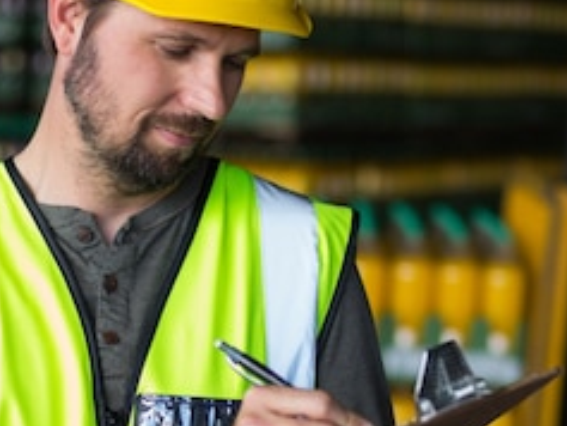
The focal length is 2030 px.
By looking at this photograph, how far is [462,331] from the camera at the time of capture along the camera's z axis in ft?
18.2

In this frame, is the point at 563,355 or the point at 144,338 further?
the point at 563,355

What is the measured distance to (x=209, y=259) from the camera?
6.36 feet

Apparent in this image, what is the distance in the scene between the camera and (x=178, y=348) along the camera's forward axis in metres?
1.88

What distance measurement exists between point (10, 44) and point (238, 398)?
999cm

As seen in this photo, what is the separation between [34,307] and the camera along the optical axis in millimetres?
1886

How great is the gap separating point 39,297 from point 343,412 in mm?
374

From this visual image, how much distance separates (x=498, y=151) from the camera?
1042 cm

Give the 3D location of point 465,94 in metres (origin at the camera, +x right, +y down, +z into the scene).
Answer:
(0.88, -0.58, 9.87)

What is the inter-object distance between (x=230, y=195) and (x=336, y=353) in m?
0.19

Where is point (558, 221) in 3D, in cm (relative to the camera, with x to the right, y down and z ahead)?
(76, 2, 560)

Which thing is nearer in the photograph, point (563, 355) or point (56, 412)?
point (56, 412)

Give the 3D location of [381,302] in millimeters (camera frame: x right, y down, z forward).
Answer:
(271, 248, 5620)

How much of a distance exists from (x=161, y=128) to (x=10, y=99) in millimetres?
10088

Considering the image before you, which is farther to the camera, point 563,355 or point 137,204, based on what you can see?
point 563,355

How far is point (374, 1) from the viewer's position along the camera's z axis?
8879 mm

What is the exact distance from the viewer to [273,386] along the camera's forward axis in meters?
1.67

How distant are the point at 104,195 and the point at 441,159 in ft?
25.9

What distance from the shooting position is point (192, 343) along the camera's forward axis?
1.88 m

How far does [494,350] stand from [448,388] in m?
3.86

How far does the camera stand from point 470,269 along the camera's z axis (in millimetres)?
5526
